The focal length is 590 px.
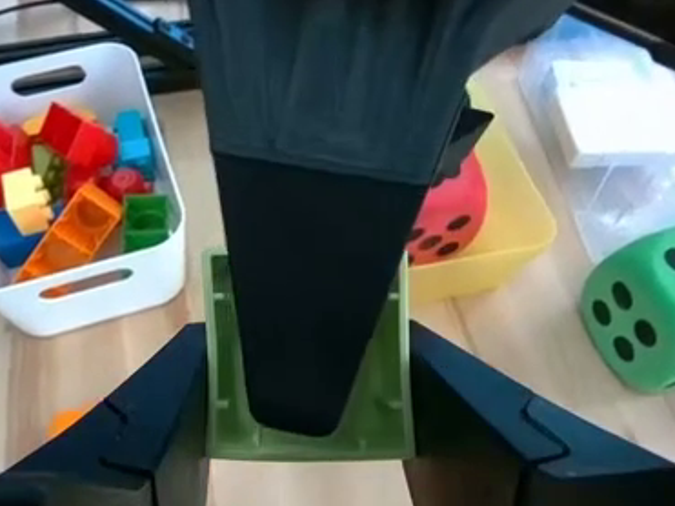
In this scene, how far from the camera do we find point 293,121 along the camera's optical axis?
0.072 meters

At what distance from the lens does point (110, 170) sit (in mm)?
421

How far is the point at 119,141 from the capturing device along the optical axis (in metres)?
0.428

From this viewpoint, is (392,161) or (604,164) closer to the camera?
(392,161)

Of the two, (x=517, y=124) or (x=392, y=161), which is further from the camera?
(x=517, y=124)

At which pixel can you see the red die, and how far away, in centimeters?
[453, 204], 38.1 centimeters

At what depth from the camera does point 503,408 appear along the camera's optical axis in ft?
0.246

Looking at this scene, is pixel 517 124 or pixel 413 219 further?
pixel 517 124

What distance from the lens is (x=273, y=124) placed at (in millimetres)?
72

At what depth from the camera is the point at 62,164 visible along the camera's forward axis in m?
0.404

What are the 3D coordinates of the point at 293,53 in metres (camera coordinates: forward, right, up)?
(0.071, -0.005, 0.024)

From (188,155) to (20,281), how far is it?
176 millimetres

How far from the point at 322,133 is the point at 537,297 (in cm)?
39.9

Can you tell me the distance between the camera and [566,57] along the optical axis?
549mm

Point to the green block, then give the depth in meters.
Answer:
(301,448), 0.090 meters

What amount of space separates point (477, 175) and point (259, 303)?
1.094 ft

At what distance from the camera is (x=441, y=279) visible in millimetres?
391

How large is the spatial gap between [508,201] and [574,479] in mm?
381

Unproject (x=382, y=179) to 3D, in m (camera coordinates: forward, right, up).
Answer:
(0.073, 0.005, 0.009)
